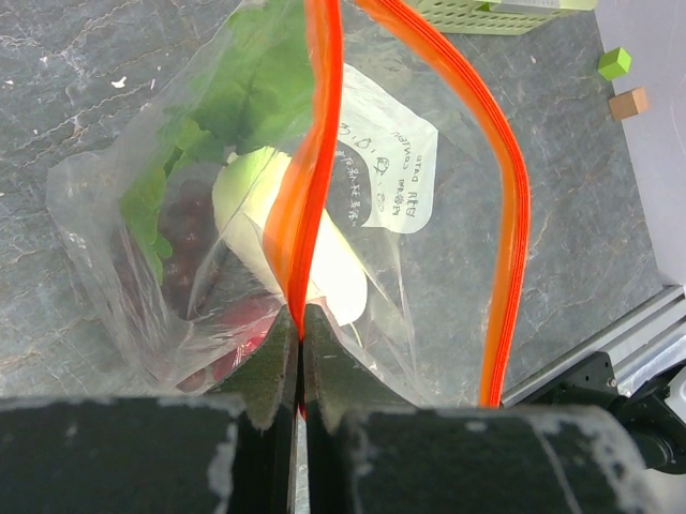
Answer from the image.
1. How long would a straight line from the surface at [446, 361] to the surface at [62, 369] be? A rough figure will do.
about 13 in
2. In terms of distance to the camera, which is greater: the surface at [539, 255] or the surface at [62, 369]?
the surface at [539, 255]
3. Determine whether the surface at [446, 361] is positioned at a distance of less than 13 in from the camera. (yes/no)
no
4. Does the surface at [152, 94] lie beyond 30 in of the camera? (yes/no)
no
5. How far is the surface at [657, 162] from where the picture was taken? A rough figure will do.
about 25 in
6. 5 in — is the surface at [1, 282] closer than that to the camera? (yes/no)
no
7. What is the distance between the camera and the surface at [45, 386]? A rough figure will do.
about 11 in
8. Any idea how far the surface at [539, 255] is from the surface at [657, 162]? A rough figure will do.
about 10 in
